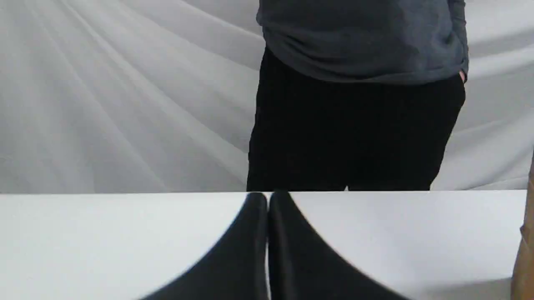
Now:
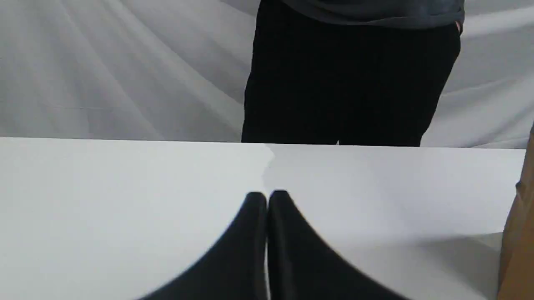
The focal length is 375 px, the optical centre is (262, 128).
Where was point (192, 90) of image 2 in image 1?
[196, 141]
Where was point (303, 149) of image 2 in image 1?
[307, 196]
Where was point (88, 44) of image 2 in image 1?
[96, 101]
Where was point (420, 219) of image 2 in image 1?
[426, 265]
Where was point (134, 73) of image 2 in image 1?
[141, 126]
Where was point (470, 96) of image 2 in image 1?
[471, 137]
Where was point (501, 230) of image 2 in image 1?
[510, 275]
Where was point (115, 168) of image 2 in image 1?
[122, 222]
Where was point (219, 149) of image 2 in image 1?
[224, 199]
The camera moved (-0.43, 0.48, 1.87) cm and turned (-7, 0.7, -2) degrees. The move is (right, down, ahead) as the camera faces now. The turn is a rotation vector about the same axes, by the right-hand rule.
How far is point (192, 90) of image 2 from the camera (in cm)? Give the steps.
Same point in image 1: (196, 141)
Lens distortion: small
With the camera's turn undone = (196, 141) rotated by (7, -0.7, 2) degrees = (191, 93)
Disparity in y = 93 − 90 = 3 px, too small to triangulate
Depth by eye ≈ 123.3 cm
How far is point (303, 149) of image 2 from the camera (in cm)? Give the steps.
Same point in image 1: (307, 196)
Lens distortion: small
With the camera's turn undone = (307, 196) rotated by (7, -0.7, 2) degrees = (300, 151)
Disparity in x = 300 − 303 = -3 px, too small to triangulate
Depth by eye ≈ 69.1 cm
